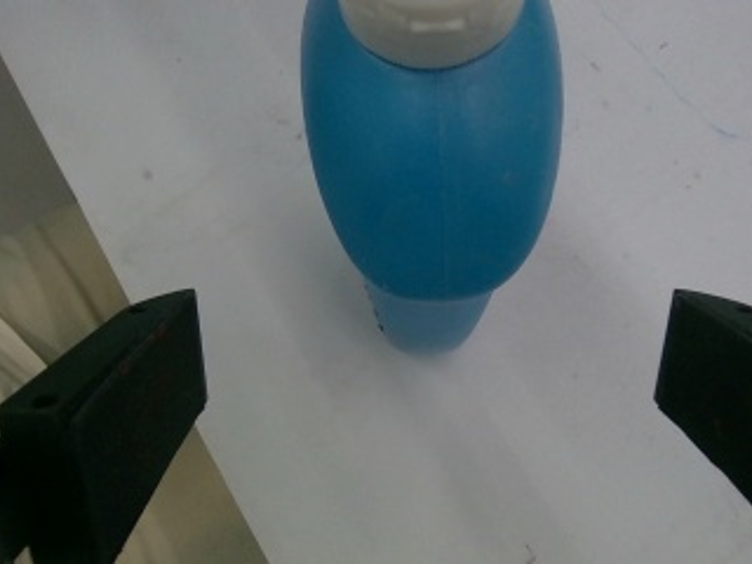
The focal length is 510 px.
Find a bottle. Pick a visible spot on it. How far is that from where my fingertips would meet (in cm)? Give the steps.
Where the fingertips would meet: pixel (422, 311), depth ≈ 11.2 cm
Bottle: pixel (431, 165), depth ≈ 9.0 cm
Forward = object depth − fingertip depth = 9.0 − 11.2 = -2.2 cm
Right of the fingertips ≈ 0.0 cm
Down from the fingertips ≈ -2.7 cm
Distance = √(forward² + right² + down²) = √((-2.2)² + 0.0² + (-2.7)²) = 3.5 cm
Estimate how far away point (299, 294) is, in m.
0.26
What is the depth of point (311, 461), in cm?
23.9
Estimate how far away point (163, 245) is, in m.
0.27
